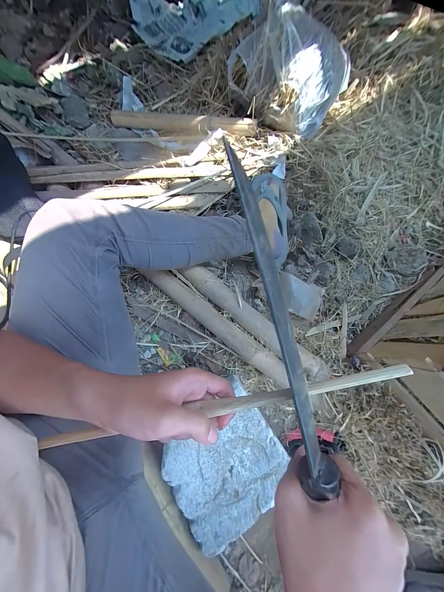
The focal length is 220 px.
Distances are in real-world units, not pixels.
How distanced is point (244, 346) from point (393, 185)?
62.9 centimetres

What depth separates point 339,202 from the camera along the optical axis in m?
0.584

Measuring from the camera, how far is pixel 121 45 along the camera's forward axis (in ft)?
2.548

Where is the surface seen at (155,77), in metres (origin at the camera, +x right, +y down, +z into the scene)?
(-0.237, -0.775, 0.721)

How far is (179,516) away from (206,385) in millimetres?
322

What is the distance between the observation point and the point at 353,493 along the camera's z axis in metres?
0.183

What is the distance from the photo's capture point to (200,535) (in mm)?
368

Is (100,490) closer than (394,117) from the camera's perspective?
Yes

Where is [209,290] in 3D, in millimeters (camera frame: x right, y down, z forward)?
(-29, -16, 504)

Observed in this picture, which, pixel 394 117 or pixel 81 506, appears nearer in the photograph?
pixel 81 506

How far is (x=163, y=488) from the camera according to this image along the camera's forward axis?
0.402 meters

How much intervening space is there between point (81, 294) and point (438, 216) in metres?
0.892

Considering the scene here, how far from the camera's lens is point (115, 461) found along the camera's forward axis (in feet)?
0.986

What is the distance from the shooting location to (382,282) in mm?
571

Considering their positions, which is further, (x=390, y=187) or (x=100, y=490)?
(x=390, y=187)

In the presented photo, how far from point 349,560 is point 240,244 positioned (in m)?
0.455

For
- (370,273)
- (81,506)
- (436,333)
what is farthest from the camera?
(370,273)

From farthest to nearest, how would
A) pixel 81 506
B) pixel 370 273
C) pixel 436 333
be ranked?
pixel 370 273
pixel 436 333
pixel 81 506

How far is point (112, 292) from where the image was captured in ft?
1.204

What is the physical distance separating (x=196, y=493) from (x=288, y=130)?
88.4 centimetres

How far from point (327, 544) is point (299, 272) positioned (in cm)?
49.9

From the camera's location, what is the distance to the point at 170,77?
0.709 meters

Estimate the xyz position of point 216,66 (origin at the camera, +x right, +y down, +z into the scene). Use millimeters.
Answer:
(-16, -664, 587)
